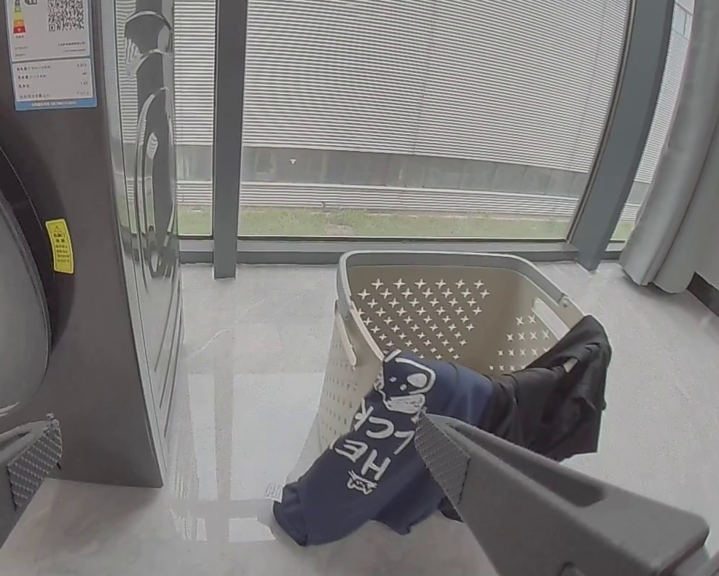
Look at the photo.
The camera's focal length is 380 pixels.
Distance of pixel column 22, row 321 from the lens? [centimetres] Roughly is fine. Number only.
24
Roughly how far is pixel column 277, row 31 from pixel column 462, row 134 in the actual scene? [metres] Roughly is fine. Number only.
0.68
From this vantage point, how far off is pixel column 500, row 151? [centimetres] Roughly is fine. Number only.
131
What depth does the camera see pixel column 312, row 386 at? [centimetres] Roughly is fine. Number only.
83
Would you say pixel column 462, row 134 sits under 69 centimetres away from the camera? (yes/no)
no
